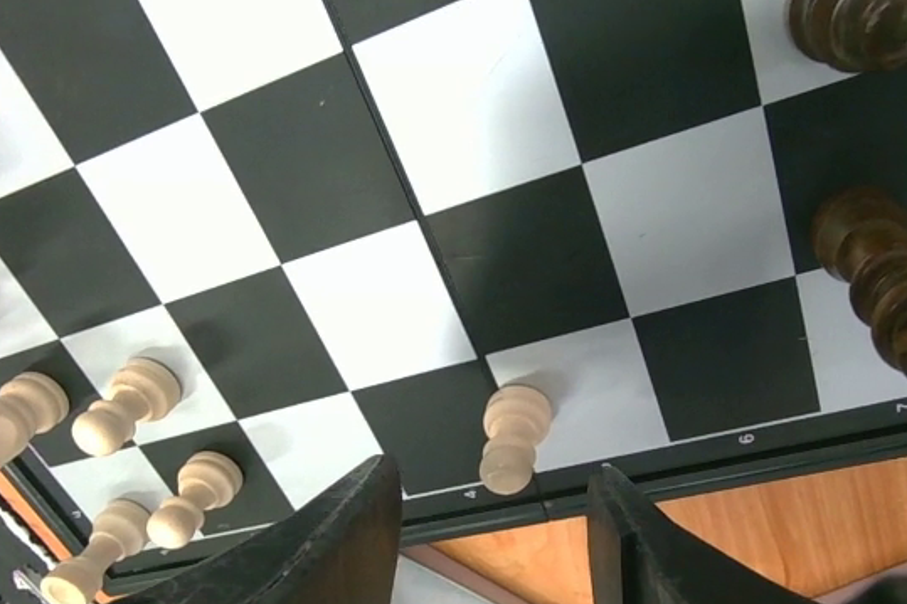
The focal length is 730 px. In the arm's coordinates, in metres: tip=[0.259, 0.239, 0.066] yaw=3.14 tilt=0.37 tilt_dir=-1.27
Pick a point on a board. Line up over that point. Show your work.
Board: pixel (386, 201)
Where the gripper would land: (498, 447)
Offset right in the picture ~ -0.026 m
Offset up in the picture ~ 0.048 m
Picture right, in the arm's axes = (cos(yaw), sin(yaw)) = (cos(3.14), sin(3.14)) = (-1.000, 0.002)
Picture up, in the arm's axes = (-sin(yaw), cos(yaw)) = (-0.002, -1.000)
Move = offset right * picture right + offset up * picture up = -0.026 * (-1.000, 0.002) + 0.048 * (-0.002, -1.000) = (0.026, -0.048) m
Goal = tip + move = (0.259, 0.239) + (0.026, -0.048) = (0.285, 0.191) m
Length of the move = sqrt(0.026**2 + (-0.048)**2) = 0.055 m
Lined up already (within 0.02 m)? 0.055 >= 0.02, so no
